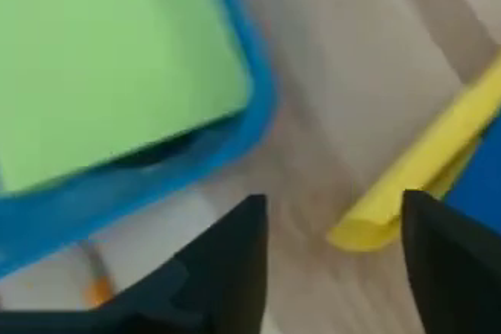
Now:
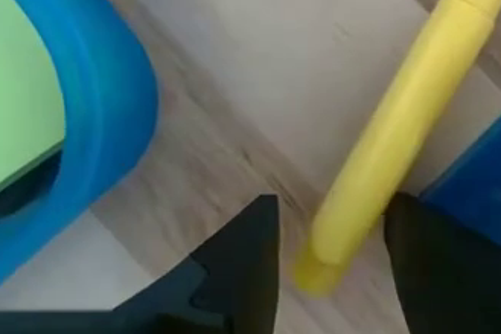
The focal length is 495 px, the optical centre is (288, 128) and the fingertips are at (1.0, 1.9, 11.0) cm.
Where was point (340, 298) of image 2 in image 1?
[366, 281]
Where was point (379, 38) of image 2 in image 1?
[430, 98]
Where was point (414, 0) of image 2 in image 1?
[456, 74]
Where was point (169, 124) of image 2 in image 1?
[274, 127]
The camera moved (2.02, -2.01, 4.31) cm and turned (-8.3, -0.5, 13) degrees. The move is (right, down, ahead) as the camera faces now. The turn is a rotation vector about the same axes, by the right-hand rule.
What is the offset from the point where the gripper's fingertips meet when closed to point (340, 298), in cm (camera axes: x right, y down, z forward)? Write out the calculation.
Same point in image 1: (366, 281)
Lens distortion: small
Without the rotation = (366, 281) rotated by (8.3, 0.5, -13) degrees = (392, 185)
Parallax in y = 185 − 298 = -113 px
Pixels from centre = 185 − 128 = 57 px
Depth = (focal length × move down − pixels from centre × move ahead) ÷ parallax = (495 × (-2.01) − 57 × 4.31) ÷ (-113) = (-994.95 − 245.67) ÷ (-113) = -1240.62 ÷ (-113) = 11.0 cm
Right of the camera = (x − centre x) × depth ÷ focal length = (340 − 288) × 11.0 ÷ 495 = 1.2 cm
Down from the camera = (y − centre y) × depth ÷ focal length = (298 − 128) × 11.0 ÷ 495 = 3.8 cm
Offset = (right, down, depth) − fingertips = (1.2, 3.8, 11.0) − (1.0, 1.9, 11.0) = (0.2, 1.9, 0.0) cm
Between the fingers? maybe
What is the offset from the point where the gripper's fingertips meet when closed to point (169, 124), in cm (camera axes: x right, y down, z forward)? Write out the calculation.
Same point in image 1: (274, 127)
Lens distortion: small
Without the rotation = (274, 127) rotated by (8.3, 0.5, -13) degrees = (270, 58)
Parallax in x = 270 − 169 = 101 px
Pixels from centre = 270 − 288 = -18 px
Depth = (focal length × move right − pixels from centre × move ahead) ÷ parallax = (495 × 2.02 − (-18) × 4.31) ÷ 101 = (999.9 − (-77.58)) ÷ 101 = 1077.48 ÷ 101 = 10.7 cm
Right of the camera = (x − centre x) × depth ÷ focal length = (169 − 288) × 10.7 ÷ 495 = -2.6 cm
Down from the camera = (y − centre y) × depth ÷ focal length = (124 − 128) × 10.7 ÷ 495 = -0.1 cm
Offset = (right, down, depth) − fingertips = (-2.6, -0.1, 10.7) − (1.0, 1.9, 11.0) = (-3.6, -2.0, -0.3) cm
Between the fingers? no
